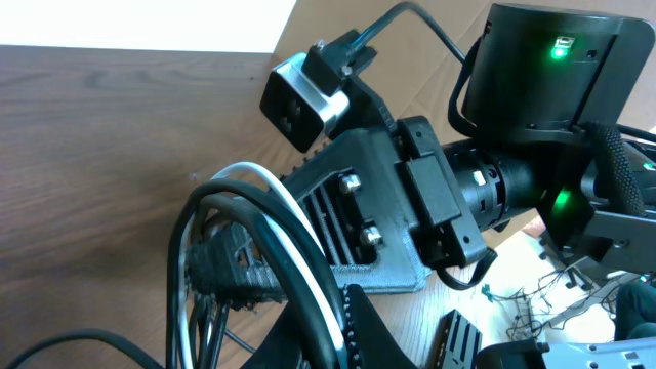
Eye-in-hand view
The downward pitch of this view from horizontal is 32 degrees.
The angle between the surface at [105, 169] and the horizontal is 0 degrees.
